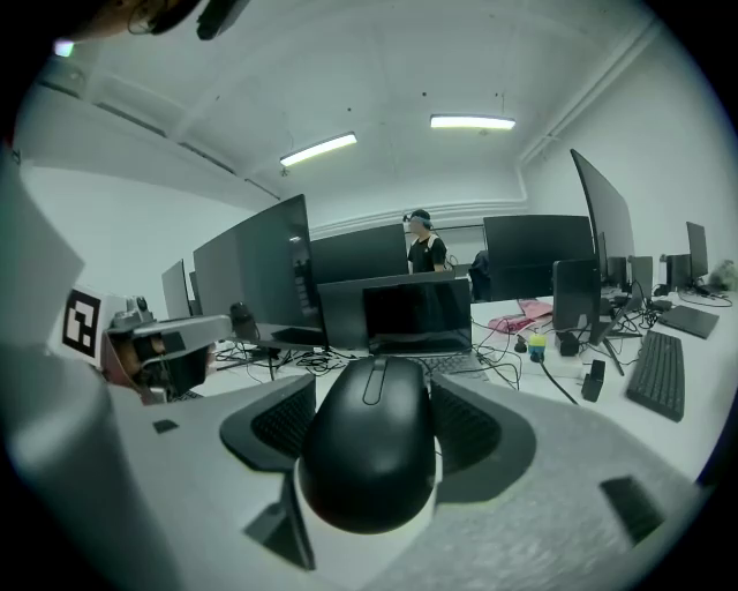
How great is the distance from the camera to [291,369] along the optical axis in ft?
1.663

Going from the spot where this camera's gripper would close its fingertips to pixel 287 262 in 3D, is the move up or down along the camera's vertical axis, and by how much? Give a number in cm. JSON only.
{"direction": "up", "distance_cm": 11.8}

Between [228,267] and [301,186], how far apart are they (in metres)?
4.107

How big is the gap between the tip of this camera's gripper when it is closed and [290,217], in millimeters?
377

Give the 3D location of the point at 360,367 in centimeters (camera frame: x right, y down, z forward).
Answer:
(-0.7, 5.1, 11.0)

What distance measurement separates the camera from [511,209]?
2.506 m

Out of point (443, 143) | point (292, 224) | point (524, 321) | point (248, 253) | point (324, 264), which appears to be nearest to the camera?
point (292, 224)

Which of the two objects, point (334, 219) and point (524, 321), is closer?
point (524, 321)

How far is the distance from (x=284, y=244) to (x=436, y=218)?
135.81 inches

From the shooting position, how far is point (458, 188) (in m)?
2.756

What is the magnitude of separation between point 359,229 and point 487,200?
2485 millimetres

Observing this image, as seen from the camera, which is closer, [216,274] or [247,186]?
[216,274]

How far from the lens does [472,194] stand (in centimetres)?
269.5

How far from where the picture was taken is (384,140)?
2.504 metres

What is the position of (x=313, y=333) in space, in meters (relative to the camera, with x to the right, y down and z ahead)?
(-0.134, 0.099, 0.392)

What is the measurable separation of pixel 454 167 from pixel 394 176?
46.43 inches

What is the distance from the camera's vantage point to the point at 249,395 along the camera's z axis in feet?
0.209

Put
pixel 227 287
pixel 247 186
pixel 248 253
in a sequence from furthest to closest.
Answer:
pixel 247 186
pixel 227 287
pixel 248 253

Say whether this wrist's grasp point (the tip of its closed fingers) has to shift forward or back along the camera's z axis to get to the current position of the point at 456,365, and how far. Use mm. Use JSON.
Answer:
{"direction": "forward", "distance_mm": 304}

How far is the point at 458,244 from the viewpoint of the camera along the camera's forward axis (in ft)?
10.860

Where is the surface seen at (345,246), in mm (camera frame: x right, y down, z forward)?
(-112, -202, 767)

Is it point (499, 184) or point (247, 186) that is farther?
point (247, 186)

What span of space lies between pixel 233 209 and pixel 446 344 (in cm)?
382.7

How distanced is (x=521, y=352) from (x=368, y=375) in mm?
495

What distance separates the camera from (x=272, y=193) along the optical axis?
3.533 metres

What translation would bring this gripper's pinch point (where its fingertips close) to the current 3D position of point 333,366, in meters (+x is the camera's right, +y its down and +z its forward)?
(-0.107, 0.185, 0.407)

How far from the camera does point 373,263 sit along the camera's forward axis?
73.7cm
